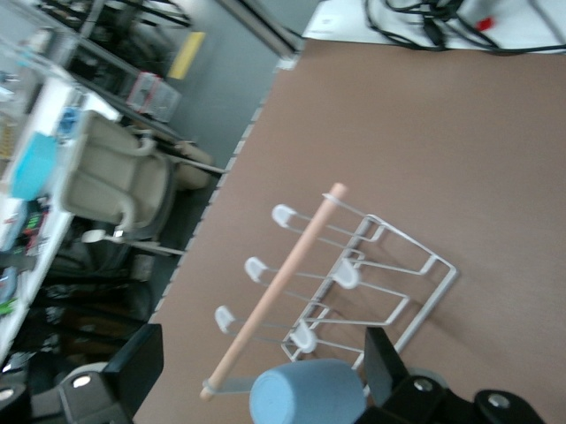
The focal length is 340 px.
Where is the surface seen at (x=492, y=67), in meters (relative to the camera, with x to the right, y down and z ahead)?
(0.248, -0.178, 0.408)

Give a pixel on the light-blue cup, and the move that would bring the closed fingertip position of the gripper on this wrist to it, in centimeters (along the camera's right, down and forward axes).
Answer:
(308, 392), offset (3.0, 9.0, 12.9)

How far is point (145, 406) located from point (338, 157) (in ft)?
2.02

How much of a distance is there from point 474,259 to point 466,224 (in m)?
0.04

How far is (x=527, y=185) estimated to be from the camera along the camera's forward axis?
0.35 meters

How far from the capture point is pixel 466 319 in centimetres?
34.8

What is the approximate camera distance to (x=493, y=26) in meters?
0.42

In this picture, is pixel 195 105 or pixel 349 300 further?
pixel 195 105

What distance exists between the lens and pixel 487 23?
1.401 ft

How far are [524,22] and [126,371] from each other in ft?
1.70

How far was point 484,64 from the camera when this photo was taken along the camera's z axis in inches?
16.36

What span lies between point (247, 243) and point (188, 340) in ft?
0.73

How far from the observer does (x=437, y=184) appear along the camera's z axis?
0.41m

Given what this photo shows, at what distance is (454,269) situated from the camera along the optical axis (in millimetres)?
369

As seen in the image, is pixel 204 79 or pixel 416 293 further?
pixel 204 79

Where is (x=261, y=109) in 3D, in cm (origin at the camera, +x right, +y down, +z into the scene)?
(-5.0, -21.9, 70.7)

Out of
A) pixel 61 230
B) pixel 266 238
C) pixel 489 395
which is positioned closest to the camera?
pixel 489 395

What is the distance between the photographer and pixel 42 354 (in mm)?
1990
